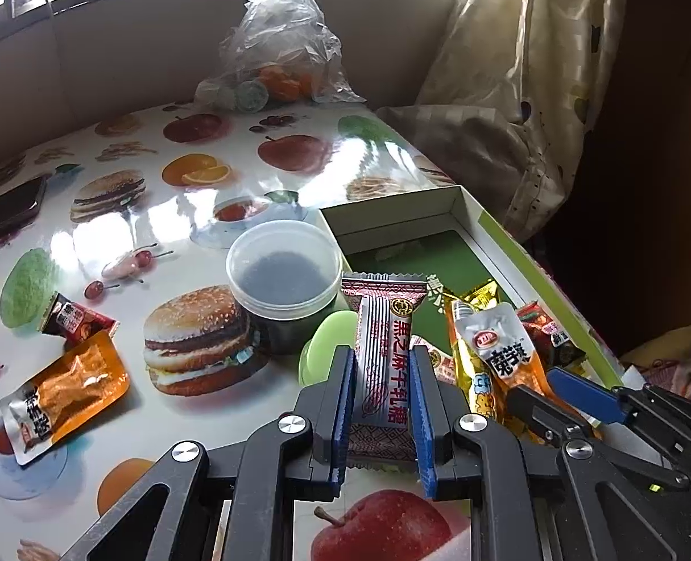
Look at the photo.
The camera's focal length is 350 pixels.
* **the surface at x=77, y=223 observed depth:** 274 mm
* **the surface at x=222, y=96 observed depth:** 418 mm
* **depth diff the surface at x=193, y=164 - the surface at x=426, y=380:** 252 mm
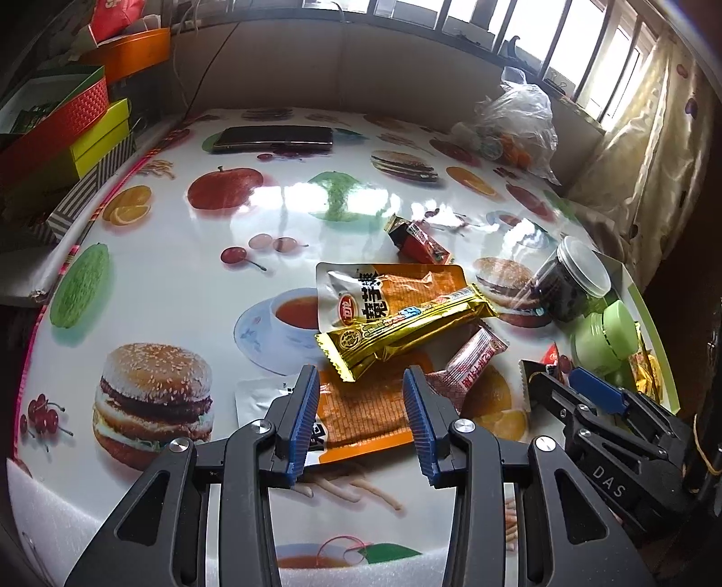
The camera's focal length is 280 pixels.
* **the surface at x=433, y=522 observed depth:** 118 mm
* **the surface at x=247, y=380 observed depth:** 147 mm
* **depth diff the surface at x=534, y=280 - the surface at x=400, y=422:** 103 mm
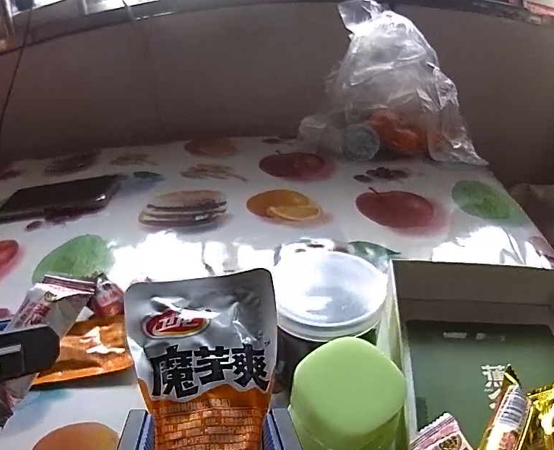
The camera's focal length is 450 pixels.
* **the surface at x=130, y=245 observed depth:** 406 mm
* **the surface at x=27, y=334 observed depth:** 145 mm
* **depth diff the surface at x=109, y=107 - the surface at x=14, y=261:** 267 mm
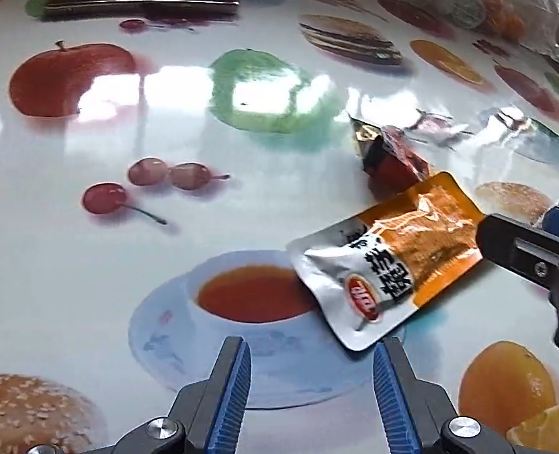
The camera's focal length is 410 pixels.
* **the surface at x=206, y=283 observed depth:** 159 mm
* **the surface at x=239, y=101 observed depth:** 234 mm
